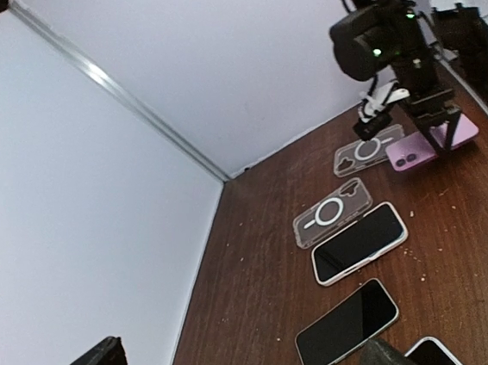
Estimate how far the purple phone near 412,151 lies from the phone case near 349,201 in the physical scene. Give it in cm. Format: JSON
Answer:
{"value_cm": 13.9}
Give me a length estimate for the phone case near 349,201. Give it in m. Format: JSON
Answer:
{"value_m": 0.155}
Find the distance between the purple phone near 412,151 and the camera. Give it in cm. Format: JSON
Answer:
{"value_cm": 36.6}
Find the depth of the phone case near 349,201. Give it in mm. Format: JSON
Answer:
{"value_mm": 465}
